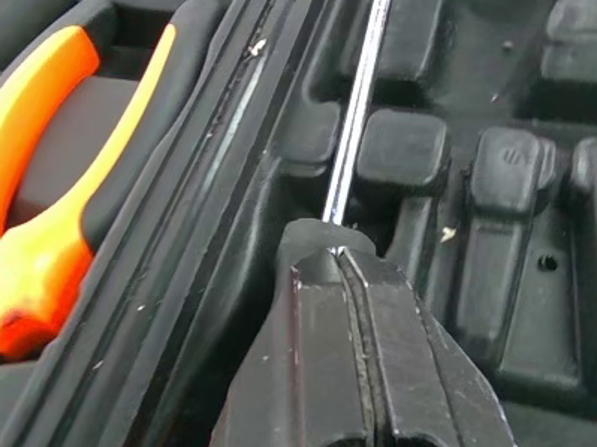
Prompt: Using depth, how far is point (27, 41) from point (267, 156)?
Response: Around 8.7 cm.

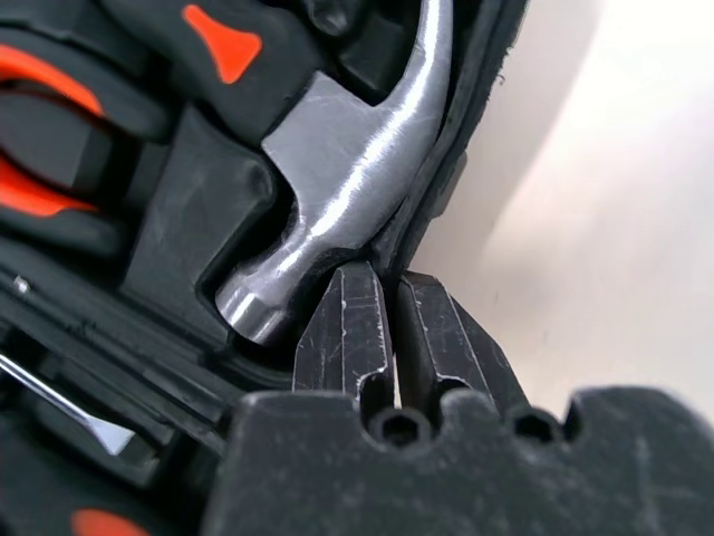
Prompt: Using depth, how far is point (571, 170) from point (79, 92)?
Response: Around 13.2 cm.

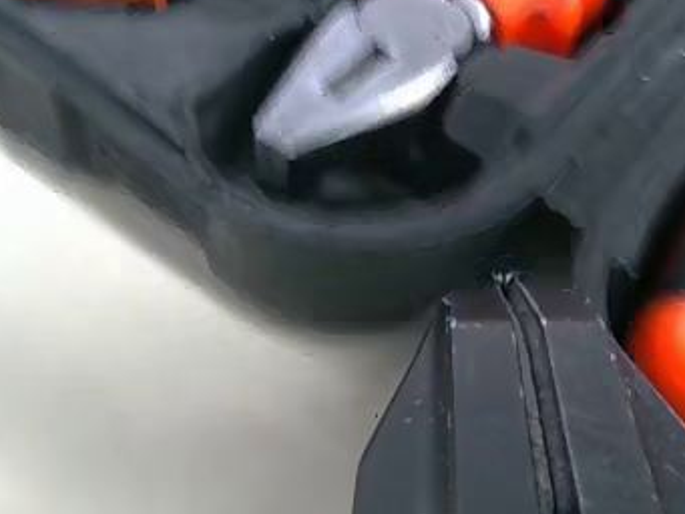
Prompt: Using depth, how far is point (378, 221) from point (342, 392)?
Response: Around 2.6 cm.

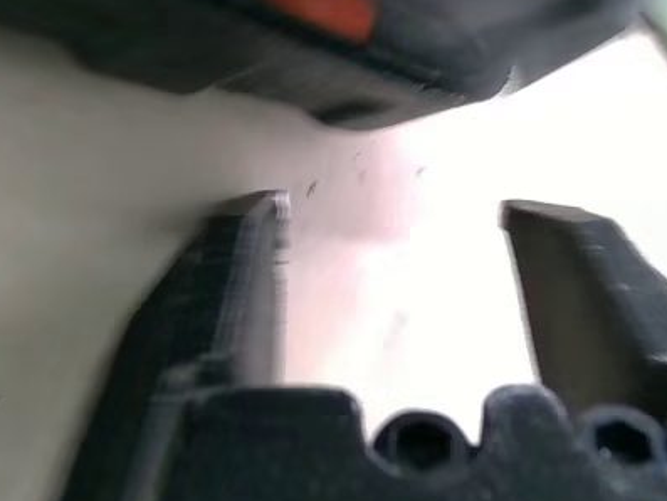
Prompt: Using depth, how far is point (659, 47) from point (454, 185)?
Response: Around 31.4 cm.

